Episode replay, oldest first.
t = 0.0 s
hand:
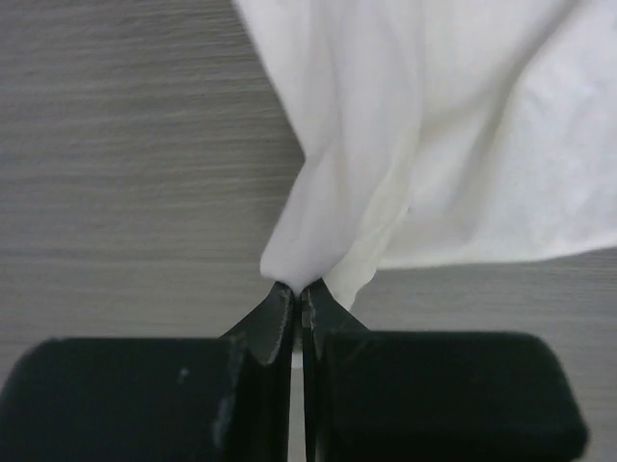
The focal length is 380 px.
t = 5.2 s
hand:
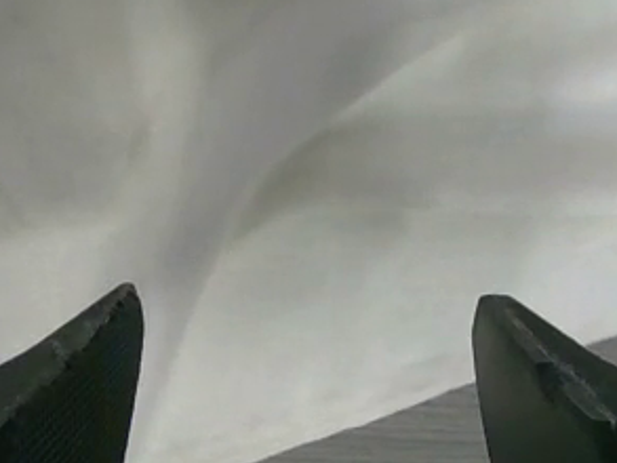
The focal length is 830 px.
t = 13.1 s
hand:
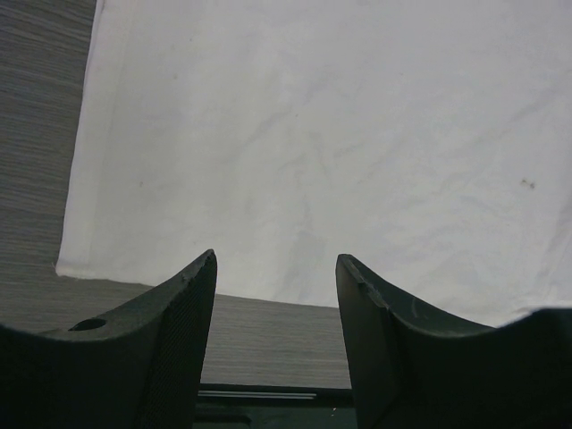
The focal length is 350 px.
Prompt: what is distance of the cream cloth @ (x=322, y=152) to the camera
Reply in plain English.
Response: Around 0.307 m.

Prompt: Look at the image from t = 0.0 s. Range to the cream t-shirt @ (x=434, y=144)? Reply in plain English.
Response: Looks like 0.188 m.

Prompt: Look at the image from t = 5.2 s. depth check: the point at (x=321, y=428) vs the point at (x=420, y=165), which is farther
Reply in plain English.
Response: Probably the point at (x=321, y=428).

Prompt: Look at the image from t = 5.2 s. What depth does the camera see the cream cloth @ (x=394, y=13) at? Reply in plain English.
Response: I'd say 0.159 m.

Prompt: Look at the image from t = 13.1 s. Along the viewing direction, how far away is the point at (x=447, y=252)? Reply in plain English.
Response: Depth: 0.353 m.

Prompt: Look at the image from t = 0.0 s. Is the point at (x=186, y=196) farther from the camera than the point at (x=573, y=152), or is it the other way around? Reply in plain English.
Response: Looks like the point at (x=186, y=196).

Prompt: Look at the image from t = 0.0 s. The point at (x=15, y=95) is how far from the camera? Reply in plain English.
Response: It's about 0.214 m away.

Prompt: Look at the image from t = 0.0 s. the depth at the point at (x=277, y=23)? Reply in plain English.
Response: Somewhere near 0.186 m.

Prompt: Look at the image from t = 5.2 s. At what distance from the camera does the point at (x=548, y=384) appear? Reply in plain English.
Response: It's roughly 0.102 m from the lens.

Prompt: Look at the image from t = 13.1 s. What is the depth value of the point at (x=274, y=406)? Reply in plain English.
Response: Roughly 0.334 m from the viewpoint.

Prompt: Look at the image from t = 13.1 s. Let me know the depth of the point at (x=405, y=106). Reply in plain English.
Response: I'd estimate 0.318 m.

